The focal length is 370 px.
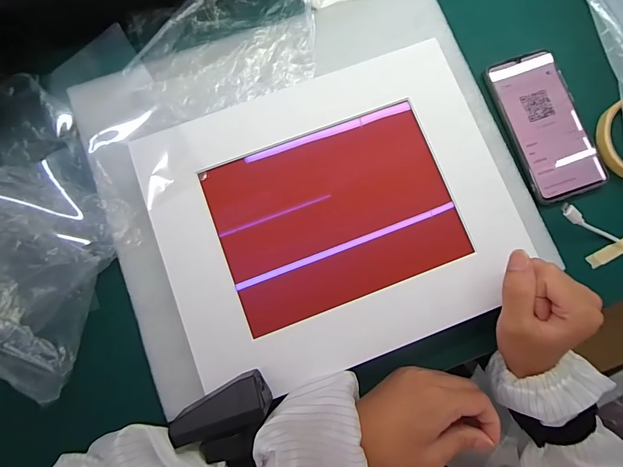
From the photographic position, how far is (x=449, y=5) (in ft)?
1.263

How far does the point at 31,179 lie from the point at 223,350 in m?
0.239

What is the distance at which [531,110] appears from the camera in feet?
1.152

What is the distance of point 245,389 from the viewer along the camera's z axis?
267 millimetres

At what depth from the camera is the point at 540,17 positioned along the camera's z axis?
0.363 m

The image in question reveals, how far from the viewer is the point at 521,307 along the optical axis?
0.847ft

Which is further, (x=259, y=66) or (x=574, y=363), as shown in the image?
(x=259, y=66)

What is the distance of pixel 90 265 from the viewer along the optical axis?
335mm

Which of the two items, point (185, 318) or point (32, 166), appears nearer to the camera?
point (185, 318)

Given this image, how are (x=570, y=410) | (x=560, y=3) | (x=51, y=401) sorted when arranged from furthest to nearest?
(x=560, y=3), (x=51, y=401), (x=570, y=410)

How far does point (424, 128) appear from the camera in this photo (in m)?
0.332

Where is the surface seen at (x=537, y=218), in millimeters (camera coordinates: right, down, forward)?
(210, -14, 336)

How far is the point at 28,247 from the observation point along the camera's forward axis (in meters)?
0.342

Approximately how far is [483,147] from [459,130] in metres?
0.026

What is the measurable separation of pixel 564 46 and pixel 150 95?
405mm

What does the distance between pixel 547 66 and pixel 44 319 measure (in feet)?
1.702

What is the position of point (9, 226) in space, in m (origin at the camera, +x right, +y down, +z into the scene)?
(-0.262, -0.007, 0.344)

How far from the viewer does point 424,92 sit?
0.339 metres

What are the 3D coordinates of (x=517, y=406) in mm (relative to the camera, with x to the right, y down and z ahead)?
(162, 136, 285)

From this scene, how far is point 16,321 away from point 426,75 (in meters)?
0.419

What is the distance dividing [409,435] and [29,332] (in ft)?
1.057

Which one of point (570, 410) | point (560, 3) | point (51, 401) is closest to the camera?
point (570, 410)
